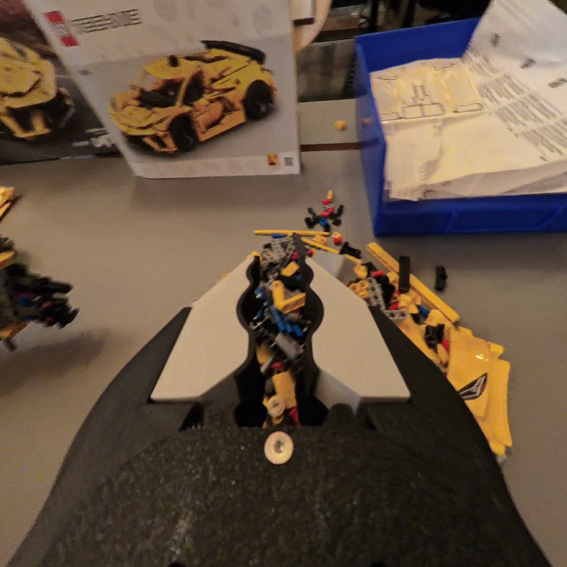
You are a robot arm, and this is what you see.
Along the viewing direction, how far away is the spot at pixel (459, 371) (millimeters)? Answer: The spot at pixel (459, 371) sits about 166 mm away.
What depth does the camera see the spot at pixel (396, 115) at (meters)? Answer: The depth is 0.281 m.
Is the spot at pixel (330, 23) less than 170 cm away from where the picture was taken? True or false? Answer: False
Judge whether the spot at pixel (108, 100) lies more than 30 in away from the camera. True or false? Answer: False
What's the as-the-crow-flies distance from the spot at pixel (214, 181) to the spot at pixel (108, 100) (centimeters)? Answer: That's roughly 15.1 cm.
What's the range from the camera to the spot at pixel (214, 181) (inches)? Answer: Around 14.0 in.
